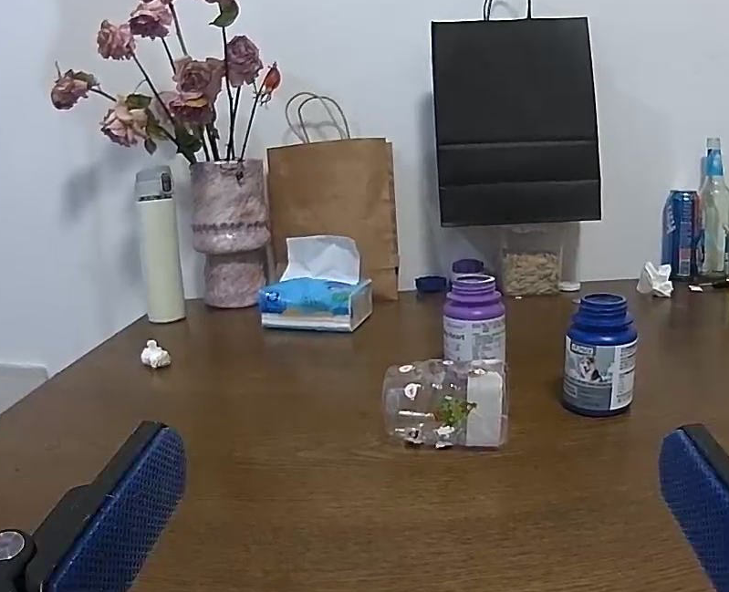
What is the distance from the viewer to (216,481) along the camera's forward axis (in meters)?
0.390

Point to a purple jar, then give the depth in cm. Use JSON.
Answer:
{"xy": [473, 318], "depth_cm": 53.3}

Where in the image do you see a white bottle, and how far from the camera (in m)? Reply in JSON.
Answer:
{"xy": [160, 256], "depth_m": 0.810}

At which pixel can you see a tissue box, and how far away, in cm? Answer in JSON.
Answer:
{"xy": [317, 304], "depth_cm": 73.6}

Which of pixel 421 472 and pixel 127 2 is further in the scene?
pixel 127 2

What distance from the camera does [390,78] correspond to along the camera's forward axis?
2.971 feet

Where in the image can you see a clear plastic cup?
(446, 402)

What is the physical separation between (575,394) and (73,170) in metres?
0.970

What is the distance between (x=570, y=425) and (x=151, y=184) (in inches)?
25.81

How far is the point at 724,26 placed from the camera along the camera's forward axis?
2.711ft

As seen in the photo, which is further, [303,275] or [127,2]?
[127,2]

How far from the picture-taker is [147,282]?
0.821m

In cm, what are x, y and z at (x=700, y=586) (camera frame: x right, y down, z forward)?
(17.2, 15.8, 23.0)

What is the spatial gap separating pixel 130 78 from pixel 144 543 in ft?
3.370

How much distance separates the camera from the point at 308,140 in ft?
3.079

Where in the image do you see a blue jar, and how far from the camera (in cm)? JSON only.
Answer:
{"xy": [599, 356], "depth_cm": 43.2}

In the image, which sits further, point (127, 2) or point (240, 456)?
point (127, 2)

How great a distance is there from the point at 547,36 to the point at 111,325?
0.946m

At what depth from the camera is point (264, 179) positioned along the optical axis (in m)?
0.907

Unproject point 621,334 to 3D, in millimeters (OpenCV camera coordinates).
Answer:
(211, 34, 430)

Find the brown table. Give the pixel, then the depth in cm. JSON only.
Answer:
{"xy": [332, 541], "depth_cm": 31.8}

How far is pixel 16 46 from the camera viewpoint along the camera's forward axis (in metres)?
0.922

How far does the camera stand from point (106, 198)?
98.3cm
